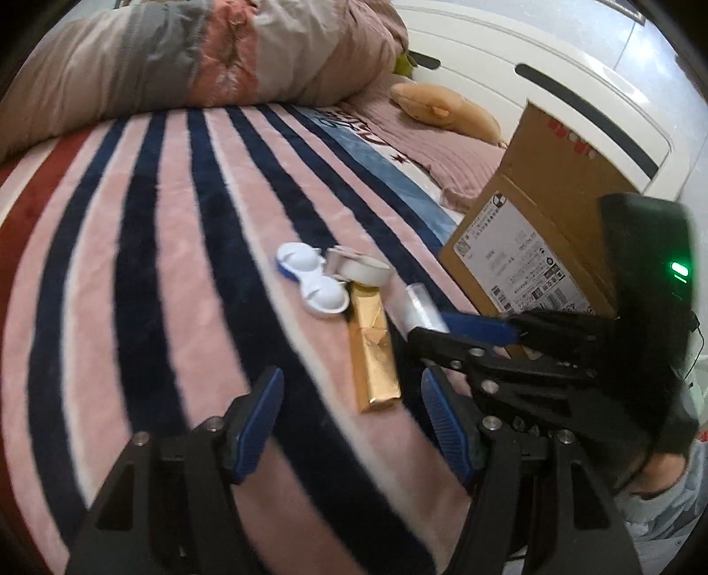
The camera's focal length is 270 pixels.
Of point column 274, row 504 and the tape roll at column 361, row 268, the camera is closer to point column 274, row 504.
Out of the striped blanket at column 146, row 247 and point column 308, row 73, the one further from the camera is point column 308, row 73.
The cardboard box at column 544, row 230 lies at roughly 6.3 in from the camera.
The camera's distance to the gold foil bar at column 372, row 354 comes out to 5.8 in.
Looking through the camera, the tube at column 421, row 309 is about 6.7 in away.
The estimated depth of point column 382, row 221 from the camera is 10.4 in.
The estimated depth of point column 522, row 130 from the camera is 5.6 in.
